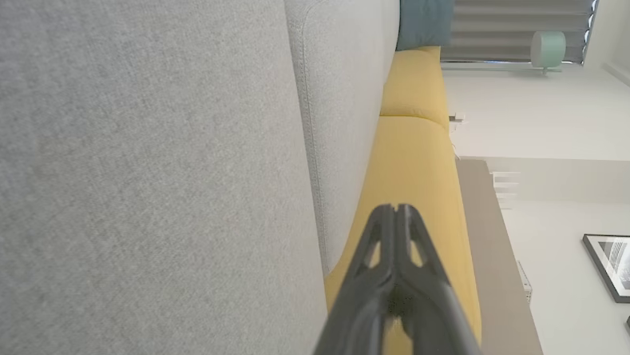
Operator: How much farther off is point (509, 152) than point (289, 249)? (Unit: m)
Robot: Close to 1.622 metres.
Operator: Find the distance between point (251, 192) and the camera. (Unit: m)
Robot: 0.298 metres.
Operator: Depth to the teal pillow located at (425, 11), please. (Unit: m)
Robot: Somewhere near 2.543 metres.
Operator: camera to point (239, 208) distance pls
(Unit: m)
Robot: 0.281 metres, roughly.
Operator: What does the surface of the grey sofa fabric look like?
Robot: Finely woven with light and dark flecks
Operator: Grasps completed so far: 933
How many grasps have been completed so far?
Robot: 933 grasps
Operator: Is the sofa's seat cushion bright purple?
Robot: No, it's yellow.
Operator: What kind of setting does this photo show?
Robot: It shows an indoor room with a sofa, pale walls and a covered window.
